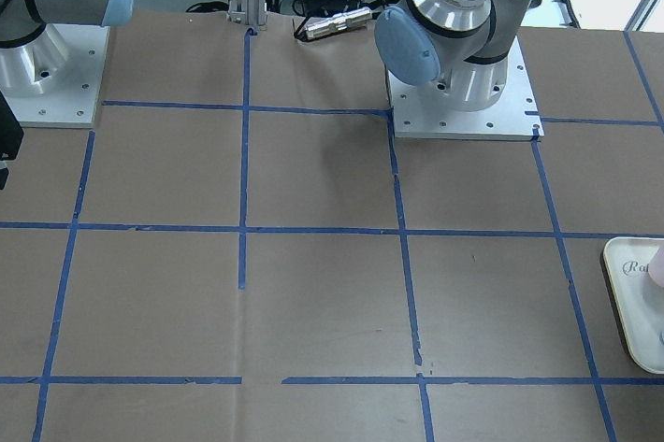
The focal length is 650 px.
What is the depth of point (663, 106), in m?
1.147
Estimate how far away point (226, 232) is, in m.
0.962
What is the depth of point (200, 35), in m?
1.172
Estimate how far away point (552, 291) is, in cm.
94.3
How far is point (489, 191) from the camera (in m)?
1.033
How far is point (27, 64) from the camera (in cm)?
103.2
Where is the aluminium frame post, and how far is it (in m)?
(247, 5), 1.158 m
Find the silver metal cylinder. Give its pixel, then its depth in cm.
(315, 29), 116.7 cm
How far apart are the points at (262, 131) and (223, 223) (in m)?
0.191
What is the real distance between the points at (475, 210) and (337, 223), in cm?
21.8
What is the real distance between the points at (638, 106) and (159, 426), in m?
0.973
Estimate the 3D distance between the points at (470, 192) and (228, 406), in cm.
51.1
